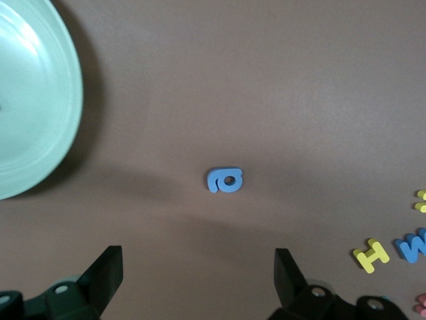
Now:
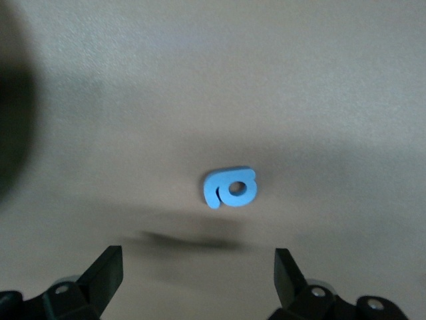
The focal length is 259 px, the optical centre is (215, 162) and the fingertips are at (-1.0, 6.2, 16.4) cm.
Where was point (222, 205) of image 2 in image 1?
[219, 191]
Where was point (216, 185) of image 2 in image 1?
[216, 177]
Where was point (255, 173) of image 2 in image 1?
[241, 171]
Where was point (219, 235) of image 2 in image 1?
[215, 214]
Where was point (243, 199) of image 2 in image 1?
[233, 187]
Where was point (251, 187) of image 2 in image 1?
[239, 180]
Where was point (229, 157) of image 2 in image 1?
[225, 160]
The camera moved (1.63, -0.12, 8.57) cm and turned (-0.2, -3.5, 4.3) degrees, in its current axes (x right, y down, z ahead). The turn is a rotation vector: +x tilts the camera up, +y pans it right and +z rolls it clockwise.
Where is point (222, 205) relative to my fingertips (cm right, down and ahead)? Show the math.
Match in image 1: (219, 191)
Lens distortion: small
With the camera's turn undone = (219, 191) rotated by (0.2, 3.5, -4.3) degrees = (237, 189)
Parallax in y = 189 - 205 = -16 px
Pixels from centre = 189 - 162 = 27 px
Depth = (focal length · move down - pixels from centre · move ahead) / parallax = (259 · (-0.12) - 27 · 8.57) / (-16) = (-31.08 - 231.39) / (-16) = -262.47 / (-16) = 16.4 cm
Right of the camera = (x - centre x) · depth / focal length = (222 - 215) · 16.4 / 259 = 0.4 cm
Down from the camera = (y - centre y) · depth / focal length = (205 - 162) · 16.4 / 259 = 2.7 cm
Offset = (right, down, depth) - fingertips = (0.4, 2.7, 16.4) - (-1.0, 6.2, 16.4) = (1.4, -3.5, 0.0) cm
Between the fingers? no
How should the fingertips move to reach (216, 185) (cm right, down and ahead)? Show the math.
Match in image 1: (216, 177)
Lens distortion: small
With the camera's turn undone = (216, 177) rotated by (0.2, 3.5, -4.3) degrees = (233, 175)
Parallax in x = 233 - 216 = 17 px
Pixels from centre = 233 - 215 = 18 px
Depth = (focal length · move right - pixels from centre · move ahead) / parallax = (259 · 1.63 - 18 · 8.57) / 17 = (422.17 - 154.26) / 17 = 267.91 / 17 = 15.8 cm
Right of the camera = (x - centre x) · depth / focal length = (216 - 215) · 15.8 / 259 = 0.1 cm
Down from the camera = (y - centre y) · depth / focal length = (185 - 162) · 15.8 / 259 = 1.4 cm
Offset = (right, down, depth) - fingertips = (0.1, 1.4, 15.8) - (-1.0, 6.2, 16.4) = (1.1, -4.8, -0.6) cm
Between the fingers? no
